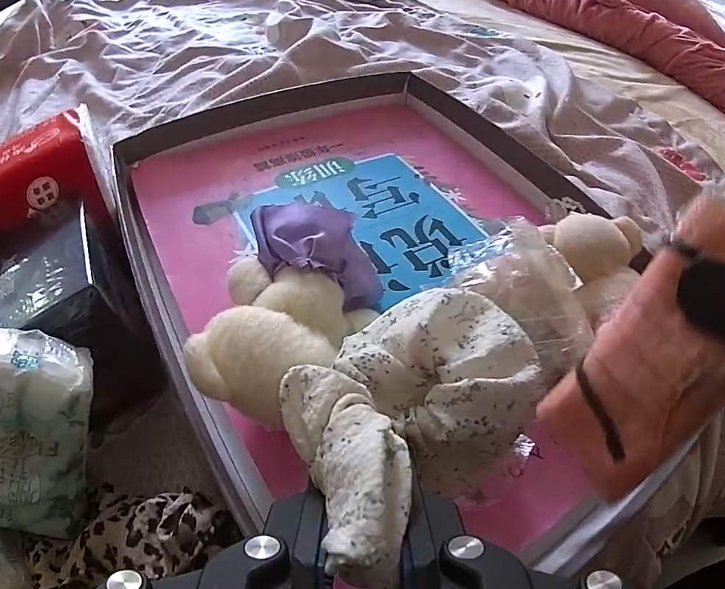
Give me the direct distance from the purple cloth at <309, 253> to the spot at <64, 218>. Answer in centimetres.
About 11.0 centimeters
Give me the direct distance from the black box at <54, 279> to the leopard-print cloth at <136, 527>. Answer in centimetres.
About 9.4 centimeters
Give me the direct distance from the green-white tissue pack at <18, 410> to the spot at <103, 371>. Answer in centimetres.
About 5.0 centimeters
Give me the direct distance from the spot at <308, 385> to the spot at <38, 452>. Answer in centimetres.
About 10.2 centimeters
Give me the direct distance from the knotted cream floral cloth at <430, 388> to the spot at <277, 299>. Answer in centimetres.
About 6.7 centimeters
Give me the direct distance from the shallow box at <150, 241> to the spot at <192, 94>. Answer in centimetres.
About 20.0 centimeters
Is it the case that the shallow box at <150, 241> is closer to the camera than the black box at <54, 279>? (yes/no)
No
